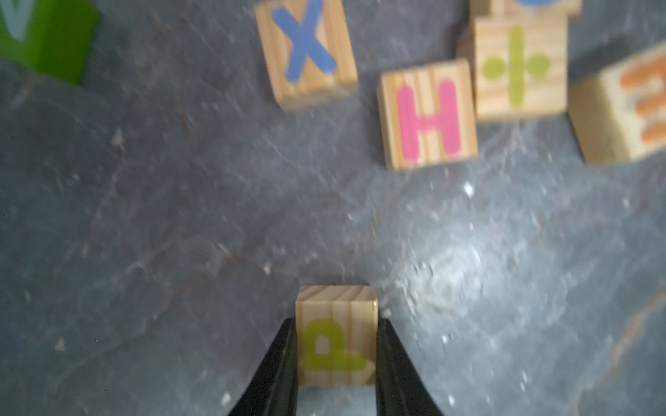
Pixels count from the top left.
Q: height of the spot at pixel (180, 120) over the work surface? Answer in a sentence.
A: Measured up from the work surface, the spot at pixel (180, 120) is at 0.0 centimeters.
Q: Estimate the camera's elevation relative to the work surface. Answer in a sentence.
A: The camera is 9.4 centimeters above the work surface.
